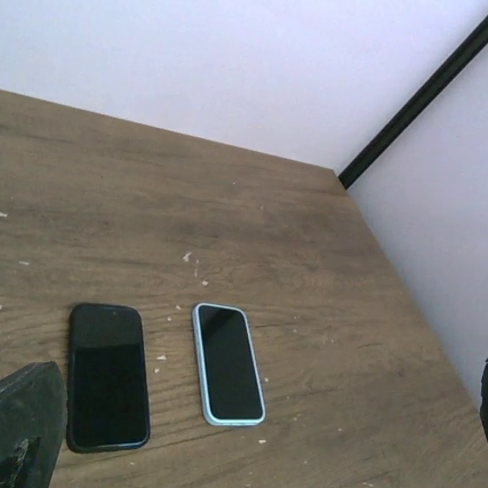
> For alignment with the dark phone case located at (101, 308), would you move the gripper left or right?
left
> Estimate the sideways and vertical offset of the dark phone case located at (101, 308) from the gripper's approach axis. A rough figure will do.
19cm to the left / 22cm down
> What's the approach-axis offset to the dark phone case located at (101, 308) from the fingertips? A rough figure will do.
33cm
